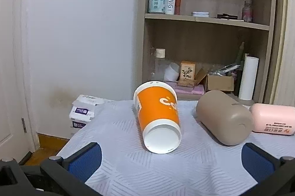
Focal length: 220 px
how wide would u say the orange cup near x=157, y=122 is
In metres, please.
The orange cup near x=157, y=122: about 0.069 m.

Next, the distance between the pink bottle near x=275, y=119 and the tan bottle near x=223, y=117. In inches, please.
approx 5.0 in

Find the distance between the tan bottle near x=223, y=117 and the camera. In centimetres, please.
I'd estimate 35.9 cm.

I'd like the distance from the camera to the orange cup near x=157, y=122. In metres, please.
Maybe 0.324 m.

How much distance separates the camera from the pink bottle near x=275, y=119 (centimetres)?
The camera is 40.0 cm from the pink bottle near x=275, y=119.

